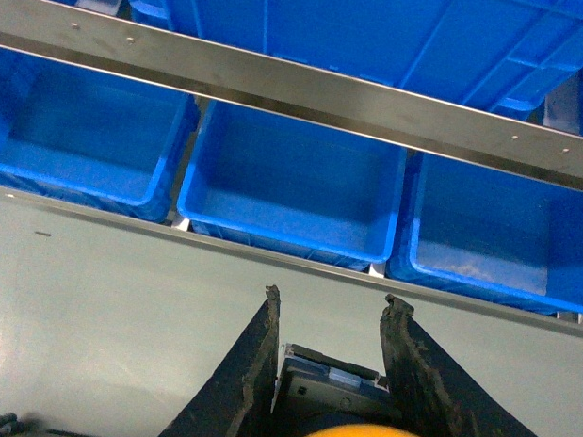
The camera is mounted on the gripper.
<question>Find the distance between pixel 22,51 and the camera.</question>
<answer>443 mm.</answer>
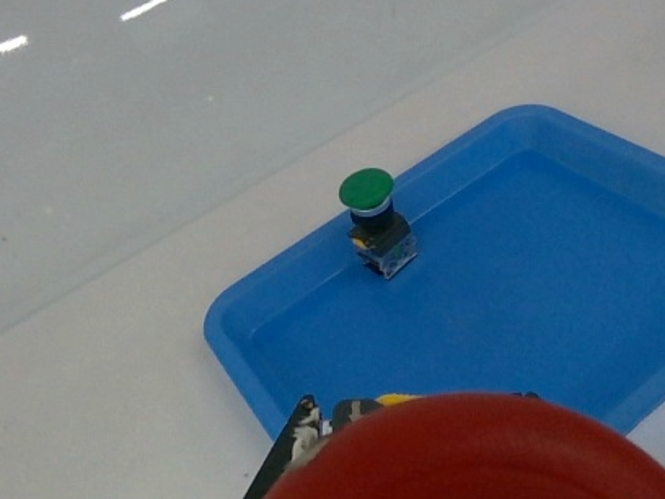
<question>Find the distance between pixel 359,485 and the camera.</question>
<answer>68 mm.</answer>
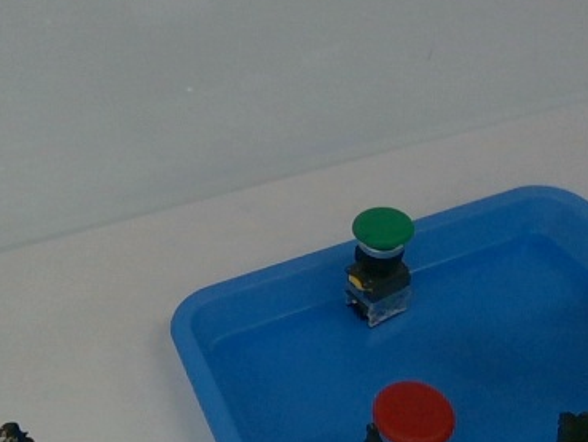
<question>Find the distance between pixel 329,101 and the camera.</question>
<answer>612 mm.</answer>
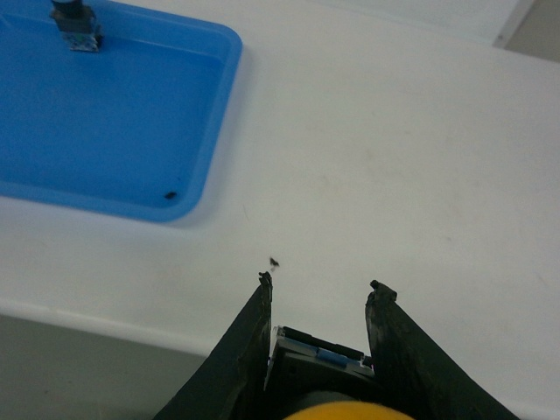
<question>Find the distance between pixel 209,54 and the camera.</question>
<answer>419 mm.</answer>
